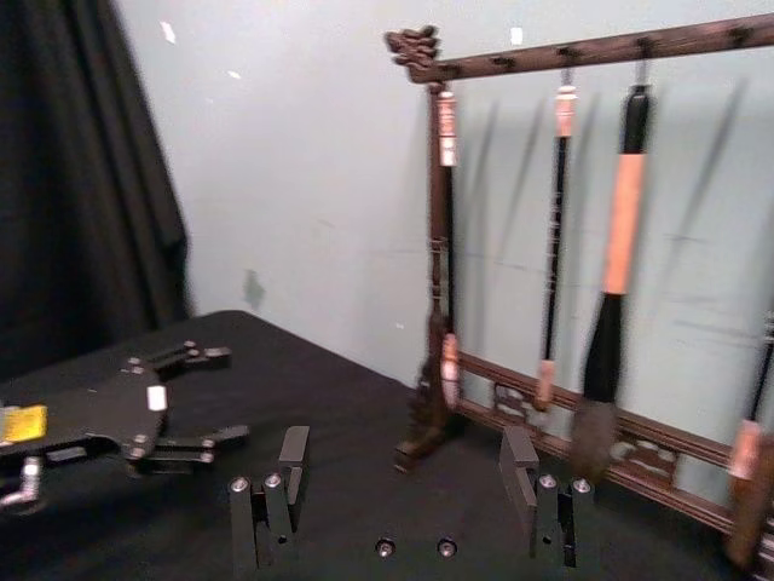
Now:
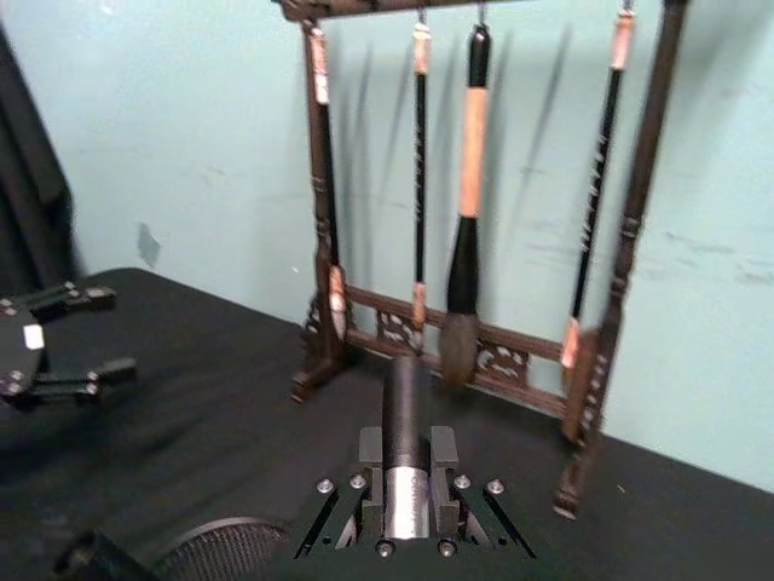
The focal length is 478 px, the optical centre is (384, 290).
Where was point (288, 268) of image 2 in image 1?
[392, 323]
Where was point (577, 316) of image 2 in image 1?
[755, 419]
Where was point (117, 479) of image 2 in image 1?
[219, 544]
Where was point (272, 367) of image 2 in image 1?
[373, 429]
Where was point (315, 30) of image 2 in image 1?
[444, 93]
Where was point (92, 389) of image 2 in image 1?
[207, 457]
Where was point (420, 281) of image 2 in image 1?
[549, 358]
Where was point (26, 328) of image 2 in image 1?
[150, 389]
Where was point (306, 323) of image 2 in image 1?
[416, 391]
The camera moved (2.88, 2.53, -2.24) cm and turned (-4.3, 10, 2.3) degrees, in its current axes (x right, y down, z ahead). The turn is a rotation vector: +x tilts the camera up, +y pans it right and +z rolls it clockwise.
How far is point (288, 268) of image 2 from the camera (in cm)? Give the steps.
Match in image 1: (392, 323)
Lens distortion: small
Without the rotation = (392, 323) rotated by (4.3, -10, -2.3) degrees = (309, 289)
Shift in x = 309 − 288 = 21 px
Pixels from centre = 309 − 384 = -75 px
Depth = (focal length × move right − pixels from centre × move ahead) ÷ shift = (478 × 2.88 − (-75) × (-2.24)) ÷ 21 = (1376.64 − 168) ÷ 21 = 1208.64 ÷ 21 = 57.6 cm
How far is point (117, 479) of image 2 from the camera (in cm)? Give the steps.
Match in image 1: (219, 544)
Lens distortion: small
Without the rotation = (219, 544) rotated by (4.3, -10, -2.3) degrees = (138, 525)
Shift in y = 525 − 479 = 46 px
Pixels from centre = 525 − 290 = 235 px
Depth = (focal length × move down − pixels from centre × move ahead) ÷ shift = (478 × 2.53 − 235 × (-2.24)) ÷ 46 = (1209.34 − (-526.4)) ÷ 46 = 1735.74 ÷ 46 = 37.7 cm
